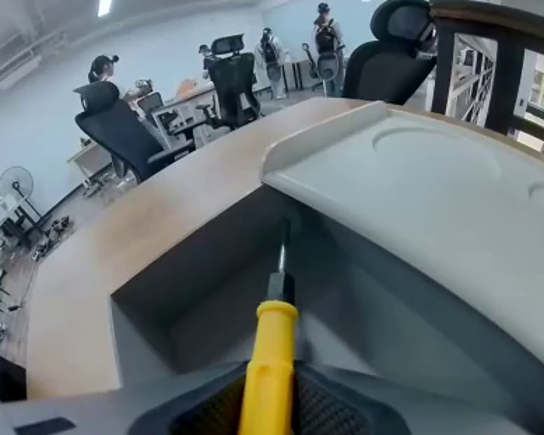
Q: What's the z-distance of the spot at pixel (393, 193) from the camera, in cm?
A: ~9.1 centimetres
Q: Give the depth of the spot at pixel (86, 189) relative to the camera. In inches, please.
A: ~134.0 inches
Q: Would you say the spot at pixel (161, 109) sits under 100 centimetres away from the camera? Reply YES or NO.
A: NO
